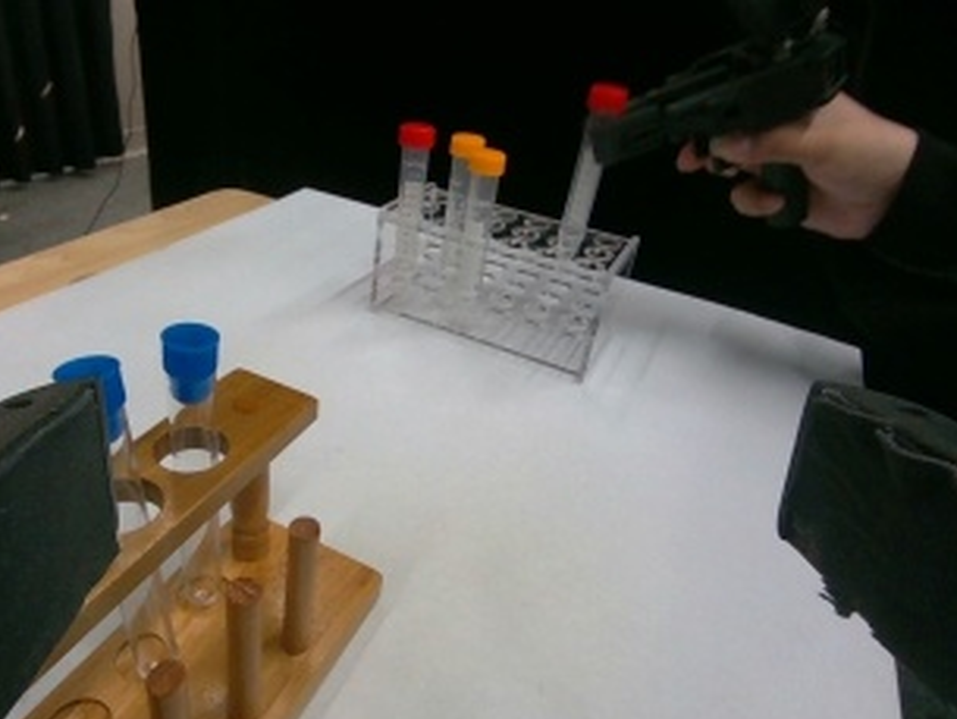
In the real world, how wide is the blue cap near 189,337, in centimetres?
1.4 cm
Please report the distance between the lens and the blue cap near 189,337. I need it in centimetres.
19.3 cm
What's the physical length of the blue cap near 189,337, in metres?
0.023 m
